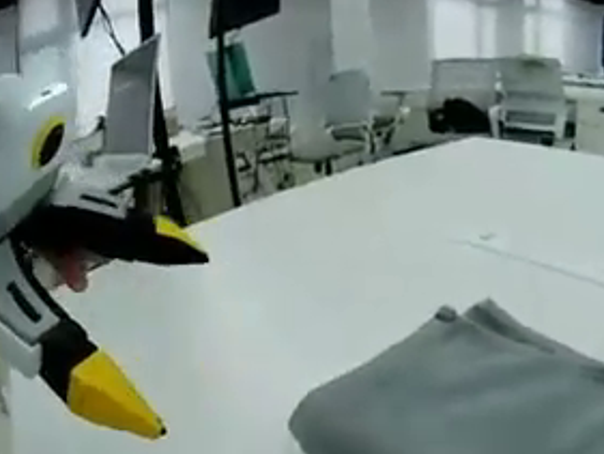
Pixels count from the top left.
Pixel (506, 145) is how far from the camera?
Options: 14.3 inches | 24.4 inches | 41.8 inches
41.8 inches
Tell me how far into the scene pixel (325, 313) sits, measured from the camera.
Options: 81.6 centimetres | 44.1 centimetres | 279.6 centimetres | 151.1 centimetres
44.1 centimetres
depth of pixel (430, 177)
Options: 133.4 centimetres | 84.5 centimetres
84.5 centimetres
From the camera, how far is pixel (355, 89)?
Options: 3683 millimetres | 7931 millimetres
3683 millimetres
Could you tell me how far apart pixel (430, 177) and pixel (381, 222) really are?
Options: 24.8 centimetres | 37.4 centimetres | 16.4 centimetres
24.8 centimetres
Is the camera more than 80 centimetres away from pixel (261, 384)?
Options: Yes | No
No
